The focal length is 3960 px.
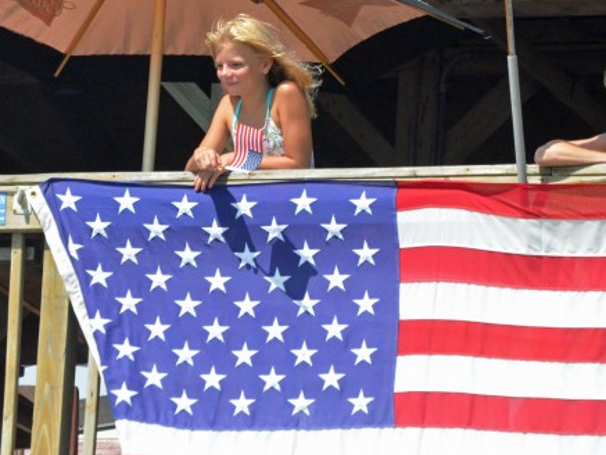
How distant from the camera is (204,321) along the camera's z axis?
14273 millimetres

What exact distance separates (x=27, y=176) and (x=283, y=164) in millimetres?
965

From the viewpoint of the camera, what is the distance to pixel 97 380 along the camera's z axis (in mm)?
14731

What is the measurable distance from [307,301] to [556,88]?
416 inches

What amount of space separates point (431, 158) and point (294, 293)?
9.76 meters

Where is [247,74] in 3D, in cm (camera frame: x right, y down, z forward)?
(-21, -58, 1506)

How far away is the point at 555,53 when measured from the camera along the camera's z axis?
2528 cm

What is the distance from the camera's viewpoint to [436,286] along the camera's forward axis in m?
14.0

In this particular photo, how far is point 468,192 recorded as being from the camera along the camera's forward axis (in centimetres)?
1418

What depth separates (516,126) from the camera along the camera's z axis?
1405 cm

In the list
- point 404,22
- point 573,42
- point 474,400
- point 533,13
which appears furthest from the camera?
point 573,42

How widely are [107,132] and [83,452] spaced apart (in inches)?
571

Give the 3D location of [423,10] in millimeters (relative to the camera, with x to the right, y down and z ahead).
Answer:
(471, -847, 15454)

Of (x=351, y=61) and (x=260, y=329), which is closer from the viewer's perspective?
(x=260, y=329)

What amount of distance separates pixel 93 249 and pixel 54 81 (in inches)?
158

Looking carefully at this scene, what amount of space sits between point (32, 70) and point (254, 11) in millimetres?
1354

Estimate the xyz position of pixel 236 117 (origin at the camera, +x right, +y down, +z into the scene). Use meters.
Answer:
(-0.26, -0.43, 15.30)

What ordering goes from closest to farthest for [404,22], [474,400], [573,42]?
[474,400] → [404,22] → [573,42]

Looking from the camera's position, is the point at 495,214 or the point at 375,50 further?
the point at 375,50

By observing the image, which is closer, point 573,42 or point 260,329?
point 260,329

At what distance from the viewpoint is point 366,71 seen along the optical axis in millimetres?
17812

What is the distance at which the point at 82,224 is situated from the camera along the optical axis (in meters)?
14.5

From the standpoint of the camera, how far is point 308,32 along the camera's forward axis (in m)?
17.2
